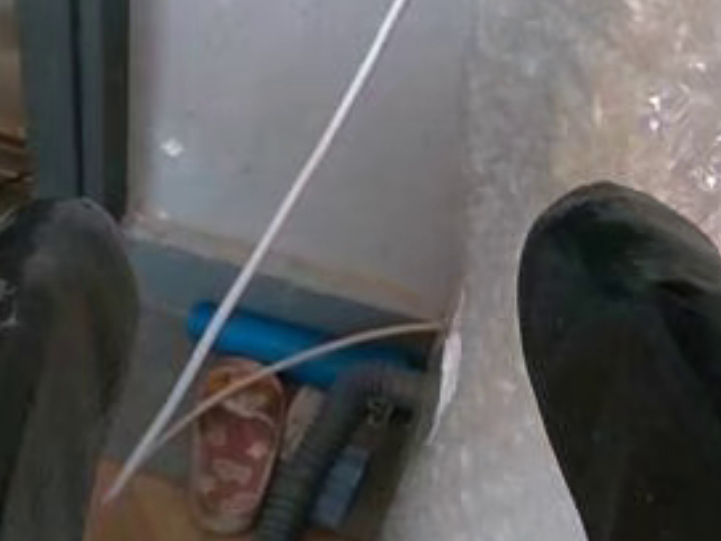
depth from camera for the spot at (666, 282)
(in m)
It's about 0.082 m away.
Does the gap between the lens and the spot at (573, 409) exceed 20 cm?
Nope.
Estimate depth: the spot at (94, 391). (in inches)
About 3.4 in.
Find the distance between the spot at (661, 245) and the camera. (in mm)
Looks like 90 mm.
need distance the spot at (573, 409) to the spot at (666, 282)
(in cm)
I'd say 1.8 cm.
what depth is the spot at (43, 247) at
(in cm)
8.3 cm, roughly.
